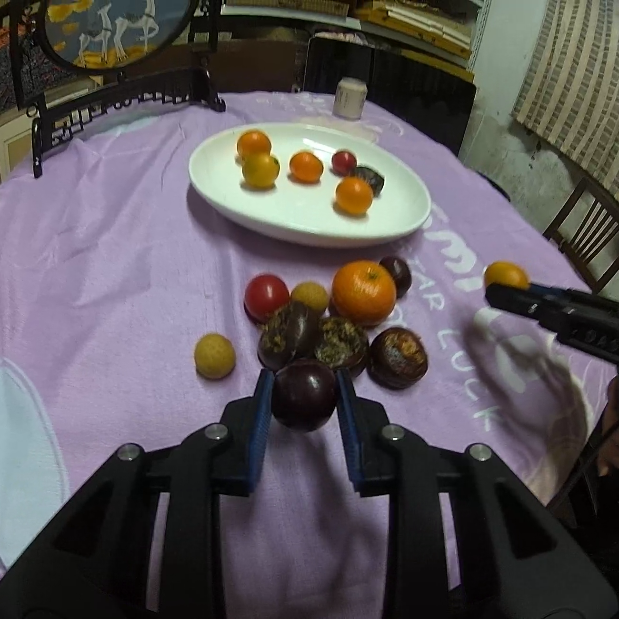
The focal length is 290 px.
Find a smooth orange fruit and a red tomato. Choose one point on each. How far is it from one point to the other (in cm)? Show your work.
Smooth orange fruit: pixel (362, 284), depth ≈ 18.6 cm
Red tomato: pixel (267, 293), depth ≈ 17.9 cm
Offset across the image ≈ 6.0 cm
Depth offset = 18.6 − 17.9 = 0.7 cm
Straight-line distance = √(offset across the image² + depth offset²) = √(6.0² + 0.7²) = 6.0 cm
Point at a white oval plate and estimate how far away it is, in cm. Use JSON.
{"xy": [293, 211], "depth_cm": 26.4}
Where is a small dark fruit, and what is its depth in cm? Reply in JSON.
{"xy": [304, 396], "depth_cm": 11.5}
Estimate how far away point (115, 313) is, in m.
0.172
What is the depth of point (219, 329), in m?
0.182
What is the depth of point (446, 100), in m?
1.138
